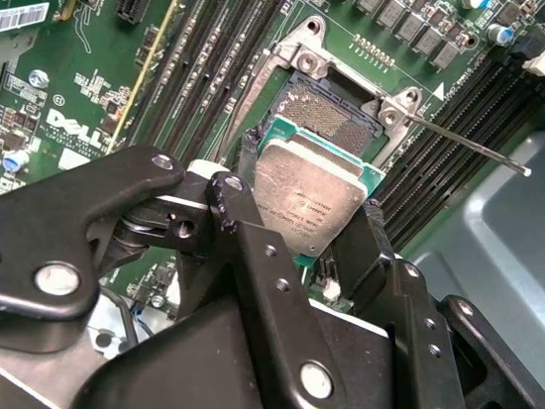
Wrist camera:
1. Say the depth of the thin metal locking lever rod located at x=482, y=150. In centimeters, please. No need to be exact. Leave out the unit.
14
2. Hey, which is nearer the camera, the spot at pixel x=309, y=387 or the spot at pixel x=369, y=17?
spot at pixel x=309, y=387
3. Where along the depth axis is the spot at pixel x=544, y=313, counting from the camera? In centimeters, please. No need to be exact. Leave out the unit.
15
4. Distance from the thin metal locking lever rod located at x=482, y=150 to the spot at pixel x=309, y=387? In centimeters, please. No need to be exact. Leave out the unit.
11
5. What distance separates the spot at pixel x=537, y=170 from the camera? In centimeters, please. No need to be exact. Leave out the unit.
19
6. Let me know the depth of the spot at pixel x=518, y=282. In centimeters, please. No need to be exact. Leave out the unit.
16
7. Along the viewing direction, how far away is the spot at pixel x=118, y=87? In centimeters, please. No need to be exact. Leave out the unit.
18
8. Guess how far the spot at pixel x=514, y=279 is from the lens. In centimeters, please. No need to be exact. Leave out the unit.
17
